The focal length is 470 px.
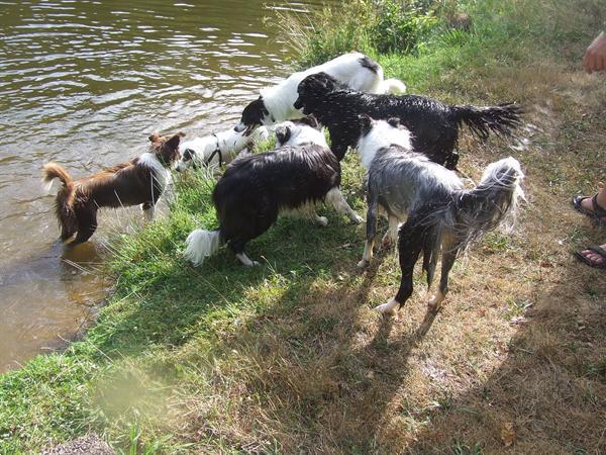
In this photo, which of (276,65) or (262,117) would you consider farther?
(276,65)

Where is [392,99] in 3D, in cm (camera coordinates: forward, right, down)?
(473, 90, -129)

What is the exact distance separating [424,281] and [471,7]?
856 cm

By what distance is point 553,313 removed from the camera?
3.26m

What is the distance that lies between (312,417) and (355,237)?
77.2 inches

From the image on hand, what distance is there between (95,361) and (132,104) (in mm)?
5773

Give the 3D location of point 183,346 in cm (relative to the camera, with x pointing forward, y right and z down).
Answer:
(328, -83, 83)

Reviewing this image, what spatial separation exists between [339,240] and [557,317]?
5.99 feet

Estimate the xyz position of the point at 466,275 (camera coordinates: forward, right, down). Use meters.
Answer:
(3.70, 1.28, 0.38)

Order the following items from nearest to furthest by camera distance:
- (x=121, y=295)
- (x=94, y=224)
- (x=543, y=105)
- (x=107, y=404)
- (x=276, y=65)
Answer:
1. (x=107, y=404)
2. (x=121, y=295)
3. (x=94, y=224)
4. (x=543, y=105)
5. (x=276, y=65)

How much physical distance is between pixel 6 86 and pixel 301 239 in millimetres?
6874

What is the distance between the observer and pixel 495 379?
2.81 meters

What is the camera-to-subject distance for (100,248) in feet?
17.4

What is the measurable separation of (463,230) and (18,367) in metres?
3.40

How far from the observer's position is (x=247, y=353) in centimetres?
303

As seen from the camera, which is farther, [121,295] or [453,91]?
[453,91]

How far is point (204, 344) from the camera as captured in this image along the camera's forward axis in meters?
3.21

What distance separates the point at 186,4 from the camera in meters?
13.1

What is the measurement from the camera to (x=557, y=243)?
3.99 metres

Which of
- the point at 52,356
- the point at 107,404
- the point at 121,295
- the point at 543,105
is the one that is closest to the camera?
the point at 107,404

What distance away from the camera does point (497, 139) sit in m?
5.64

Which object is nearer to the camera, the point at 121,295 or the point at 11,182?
the point at 121,295

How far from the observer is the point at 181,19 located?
11914 millimetres
